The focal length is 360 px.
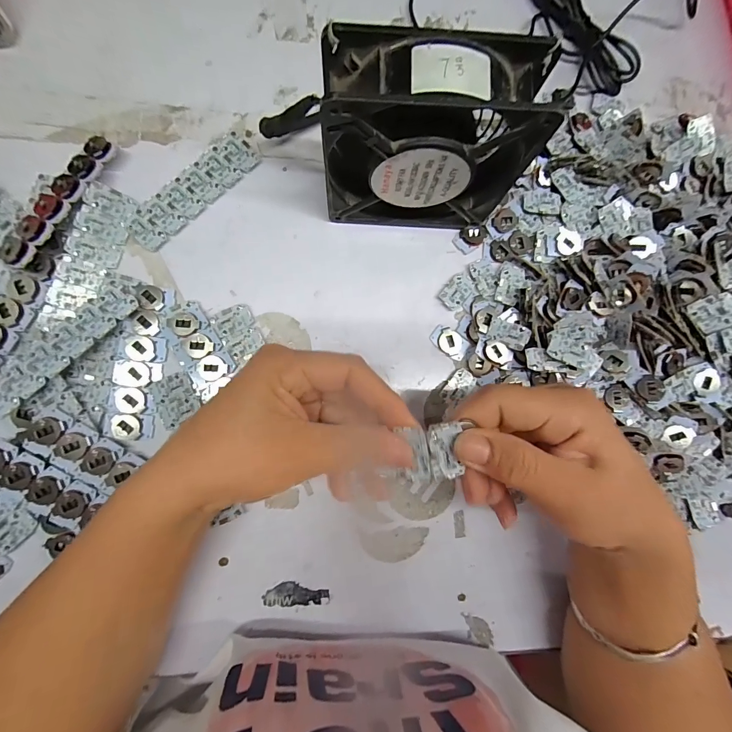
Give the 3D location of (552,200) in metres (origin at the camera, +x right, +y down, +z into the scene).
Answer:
(0.149, -0.133, 0.292)

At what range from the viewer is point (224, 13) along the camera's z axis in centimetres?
28.7

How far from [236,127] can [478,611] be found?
0.413 meters

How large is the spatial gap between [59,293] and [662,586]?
0.407 metres

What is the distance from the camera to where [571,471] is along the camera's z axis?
0.169 m

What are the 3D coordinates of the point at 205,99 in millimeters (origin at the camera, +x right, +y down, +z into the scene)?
(-125, -206, 281)

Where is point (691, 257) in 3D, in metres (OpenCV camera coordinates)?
(0.253, -0.084, 0.283)

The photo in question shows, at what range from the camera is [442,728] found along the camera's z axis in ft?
0.545

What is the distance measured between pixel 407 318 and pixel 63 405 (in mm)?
245

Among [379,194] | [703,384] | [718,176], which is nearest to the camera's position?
[379,194]

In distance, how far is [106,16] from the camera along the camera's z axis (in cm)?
27.7

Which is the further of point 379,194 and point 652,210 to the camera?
point 652,210

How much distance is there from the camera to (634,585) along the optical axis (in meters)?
0.202

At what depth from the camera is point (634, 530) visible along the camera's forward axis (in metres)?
0.181

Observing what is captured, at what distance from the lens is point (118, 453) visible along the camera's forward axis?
24.3 cm

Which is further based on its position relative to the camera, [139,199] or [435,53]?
[139,199]

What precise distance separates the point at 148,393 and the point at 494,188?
0.914 ft

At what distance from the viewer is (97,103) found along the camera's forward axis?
273 millimetres

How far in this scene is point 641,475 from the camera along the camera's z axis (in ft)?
0.596

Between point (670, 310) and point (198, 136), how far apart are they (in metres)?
0.384

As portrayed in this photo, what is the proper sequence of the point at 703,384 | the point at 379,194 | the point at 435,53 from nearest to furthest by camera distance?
the point at 435,53 < the point at 379,194 < the point at 703,384

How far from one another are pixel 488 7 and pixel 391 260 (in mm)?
245

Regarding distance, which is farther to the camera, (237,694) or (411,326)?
(411,326)
